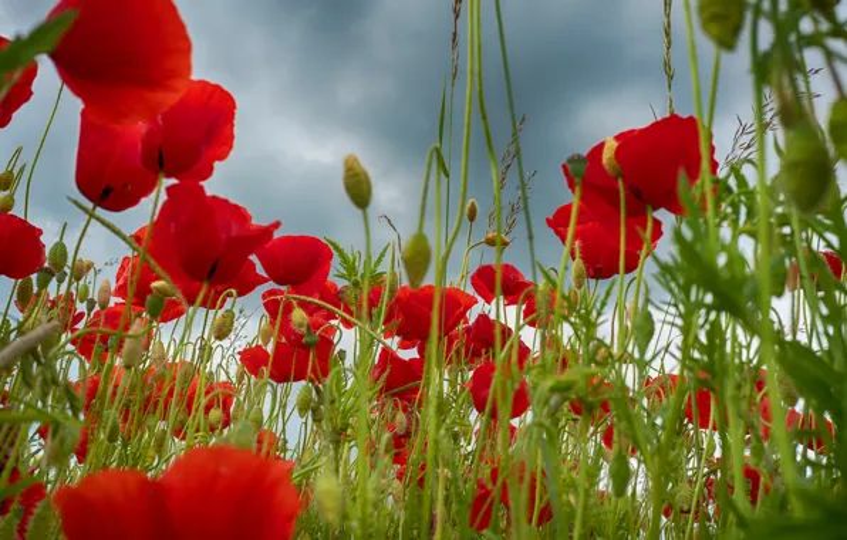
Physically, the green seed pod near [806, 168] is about 25 millimetres in length.
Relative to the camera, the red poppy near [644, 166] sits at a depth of 522 millimetres.
